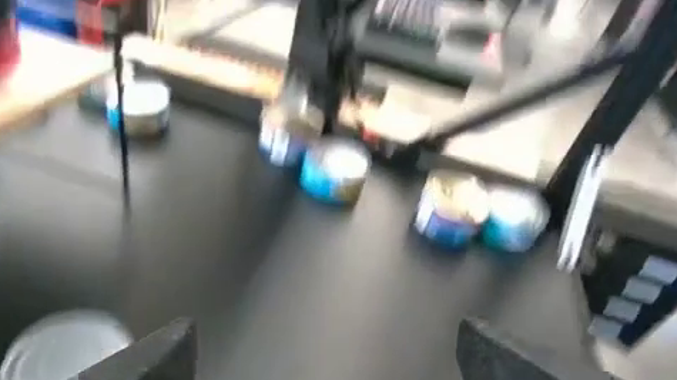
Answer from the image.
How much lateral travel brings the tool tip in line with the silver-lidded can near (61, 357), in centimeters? left 16.9 centimeters
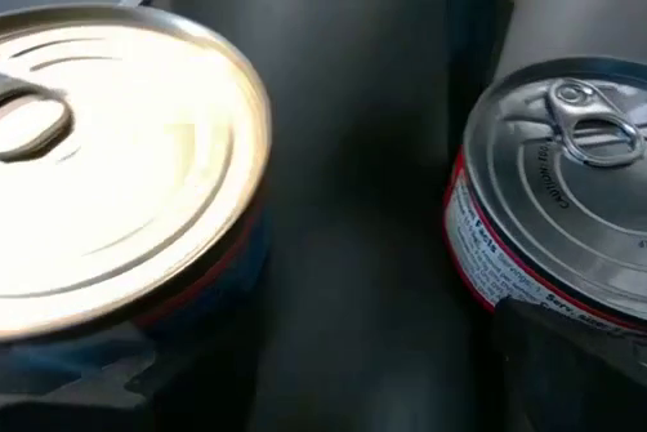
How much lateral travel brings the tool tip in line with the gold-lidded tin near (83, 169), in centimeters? left 6.1 centimeters
